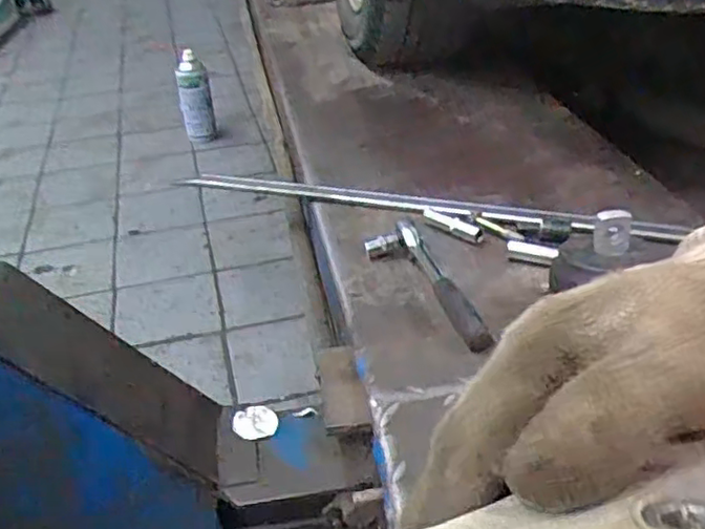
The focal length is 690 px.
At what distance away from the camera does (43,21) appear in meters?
2.356

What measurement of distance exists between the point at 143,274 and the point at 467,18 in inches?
27.26

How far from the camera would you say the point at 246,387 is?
86.7 centimetres

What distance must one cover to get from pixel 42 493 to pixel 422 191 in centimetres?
58.6

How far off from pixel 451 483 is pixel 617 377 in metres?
0.056

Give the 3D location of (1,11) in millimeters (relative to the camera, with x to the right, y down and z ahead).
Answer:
(-1133, -818, 2228)

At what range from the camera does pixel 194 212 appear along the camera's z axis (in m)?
1.252

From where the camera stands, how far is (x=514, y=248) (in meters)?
0.795

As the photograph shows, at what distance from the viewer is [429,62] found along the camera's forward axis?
51.82 inches

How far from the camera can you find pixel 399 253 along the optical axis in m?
0.806

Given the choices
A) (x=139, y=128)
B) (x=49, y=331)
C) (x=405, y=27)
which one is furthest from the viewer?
(x=139, y=128)

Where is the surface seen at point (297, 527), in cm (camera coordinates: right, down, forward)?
(-4.9, 23.4, 61.4)

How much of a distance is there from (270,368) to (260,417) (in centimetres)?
26.1

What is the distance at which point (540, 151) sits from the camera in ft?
3.338

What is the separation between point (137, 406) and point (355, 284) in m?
0.297

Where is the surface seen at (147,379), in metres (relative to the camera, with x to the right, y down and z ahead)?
(-0.170, 0.095, 0.573)

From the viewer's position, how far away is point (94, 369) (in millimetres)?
519

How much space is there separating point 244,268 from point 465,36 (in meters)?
0.573

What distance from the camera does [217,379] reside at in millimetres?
878

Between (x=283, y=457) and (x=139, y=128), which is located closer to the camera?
(x=283, y=457)

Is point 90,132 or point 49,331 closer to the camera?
point 49,331

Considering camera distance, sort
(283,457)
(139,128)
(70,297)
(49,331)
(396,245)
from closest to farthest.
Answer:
1. (49,331)
2. (283,457)
3. (396,245)
4. (70,297)
5. (139,128)
